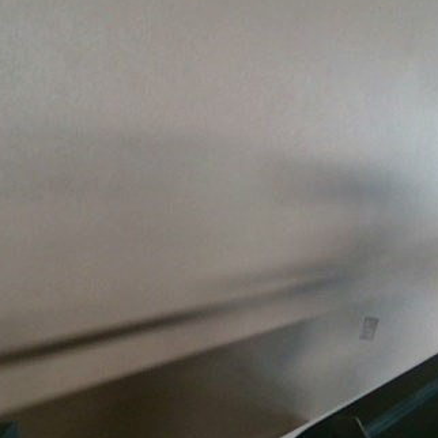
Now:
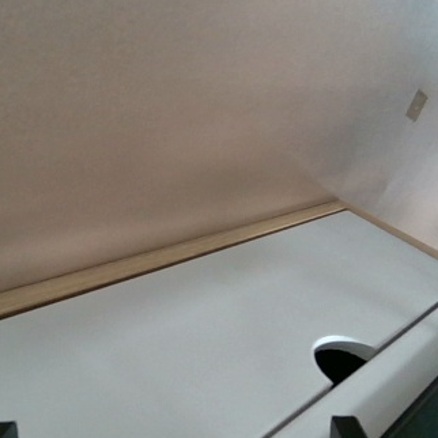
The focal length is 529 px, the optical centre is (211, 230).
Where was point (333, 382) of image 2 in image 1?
out of view
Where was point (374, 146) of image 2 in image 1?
[335, 371]
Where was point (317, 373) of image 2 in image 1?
out of view
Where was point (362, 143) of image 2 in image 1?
[320, 373]
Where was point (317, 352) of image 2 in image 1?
out of view
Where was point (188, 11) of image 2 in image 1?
[135, 341]
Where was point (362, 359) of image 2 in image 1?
out of view
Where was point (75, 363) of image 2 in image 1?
out of view
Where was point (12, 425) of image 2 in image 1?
on the gripper
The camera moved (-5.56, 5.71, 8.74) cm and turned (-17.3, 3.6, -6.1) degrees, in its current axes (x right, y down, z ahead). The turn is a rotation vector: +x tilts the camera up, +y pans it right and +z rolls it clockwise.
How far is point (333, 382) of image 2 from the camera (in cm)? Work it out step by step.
In image 1: out of view, so can't triangulate
Depth ≈ 22.7 cm
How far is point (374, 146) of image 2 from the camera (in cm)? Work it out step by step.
In image 1: (335, 371)
Lens distortion: small
Corrected for the turn = (335, 371) rotated by (17.3, -3.6, 6.1) degrees = (290, 218)
Parallax in x = 290 - 374 = -84 px
Pixels from centre = 290 - 211 = 79 px
Depth = (focal length × move right - pixels from centre × move ahead) / parallax = (529 × (-5.56) - 79 × 8.74) / (-84) = (-2941.24 - 690.46) / (-84) = -3631.7 / (-84) = 43.2 cm
